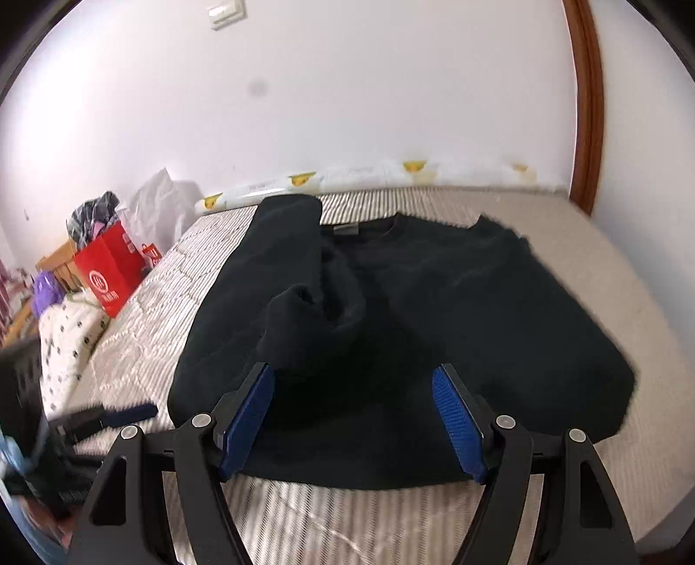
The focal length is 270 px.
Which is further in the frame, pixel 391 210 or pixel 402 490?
pixel 391 210

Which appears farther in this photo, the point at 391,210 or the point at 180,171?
the point at 180,171

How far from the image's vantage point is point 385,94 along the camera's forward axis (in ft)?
1.443

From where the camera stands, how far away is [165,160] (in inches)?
21.94

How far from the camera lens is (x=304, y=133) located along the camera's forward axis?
0.512 meters

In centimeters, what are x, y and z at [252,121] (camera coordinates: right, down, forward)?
(-21.0, -35.9, 49.7)

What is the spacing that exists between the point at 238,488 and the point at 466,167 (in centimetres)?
62.5

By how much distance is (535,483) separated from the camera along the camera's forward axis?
124mm

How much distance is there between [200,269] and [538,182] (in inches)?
27.16

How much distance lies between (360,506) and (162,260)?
56.9 centimetres

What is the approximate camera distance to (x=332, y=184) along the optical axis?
0.528 metres

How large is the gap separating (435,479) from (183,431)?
169mm

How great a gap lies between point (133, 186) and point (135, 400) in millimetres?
715

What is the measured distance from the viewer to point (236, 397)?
84mm

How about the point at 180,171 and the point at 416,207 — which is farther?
the point at 180,171

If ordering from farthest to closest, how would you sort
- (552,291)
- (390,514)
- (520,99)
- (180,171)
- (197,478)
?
(180,171) > (520,99) > (552,291) > (390,514) > (197,478)

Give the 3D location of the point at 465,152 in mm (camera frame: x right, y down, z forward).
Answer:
(250, -282, 491)

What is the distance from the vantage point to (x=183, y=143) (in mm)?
527

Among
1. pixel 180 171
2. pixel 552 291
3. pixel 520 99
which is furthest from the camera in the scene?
pixel 180 171

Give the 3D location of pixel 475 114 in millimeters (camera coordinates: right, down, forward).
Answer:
(262, -351, 433)

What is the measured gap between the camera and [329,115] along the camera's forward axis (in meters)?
0.483

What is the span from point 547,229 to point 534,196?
139mm

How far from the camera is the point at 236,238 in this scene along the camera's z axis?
1.542 feet
